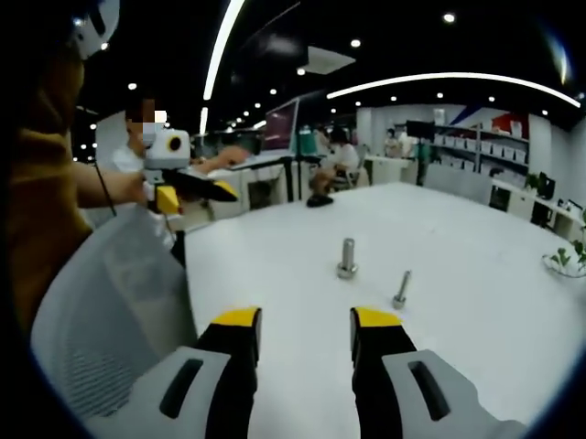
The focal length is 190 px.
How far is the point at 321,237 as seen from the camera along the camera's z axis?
46.3 centimetres

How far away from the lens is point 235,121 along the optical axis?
377.2 centimetres

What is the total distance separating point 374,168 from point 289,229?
2376 millimetres

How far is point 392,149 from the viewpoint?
2.451m

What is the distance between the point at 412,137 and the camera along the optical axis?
2.002 meters

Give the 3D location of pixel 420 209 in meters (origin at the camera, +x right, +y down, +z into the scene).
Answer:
(0.452, -0.053, 0.619)

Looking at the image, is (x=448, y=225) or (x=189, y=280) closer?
(x=189, y=280)

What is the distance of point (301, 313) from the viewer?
24.8 cm

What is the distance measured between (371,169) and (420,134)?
891 millimetres

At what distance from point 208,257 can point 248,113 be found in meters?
4.290

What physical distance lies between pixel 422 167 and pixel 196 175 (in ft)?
8.799

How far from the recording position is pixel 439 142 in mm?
2229

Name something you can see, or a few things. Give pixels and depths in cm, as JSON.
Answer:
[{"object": "small bolt", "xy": [402, 289], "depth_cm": 22.5}, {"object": "large bolt", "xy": [347, 259], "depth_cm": 30.1}]

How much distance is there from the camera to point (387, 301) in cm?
25.1

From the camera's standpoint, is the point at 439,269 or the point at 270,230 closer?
the point at 439,269

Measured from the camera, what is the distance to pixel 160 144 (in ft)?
0.743

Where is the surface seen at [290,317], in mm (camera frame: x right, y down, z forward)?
(-11, 126, 241)

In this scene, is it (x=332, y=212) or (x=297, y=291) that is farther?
(x=332, y=212)
